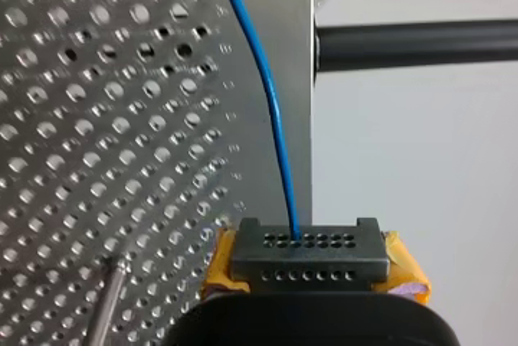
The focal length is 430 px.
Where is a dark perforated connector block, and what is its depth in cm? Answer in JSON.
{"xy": [335, 261], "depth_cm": 11.0}
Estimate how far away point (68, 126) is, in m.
0.246
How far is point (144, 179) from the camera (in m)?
0.267
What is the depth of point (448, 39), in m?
0.293
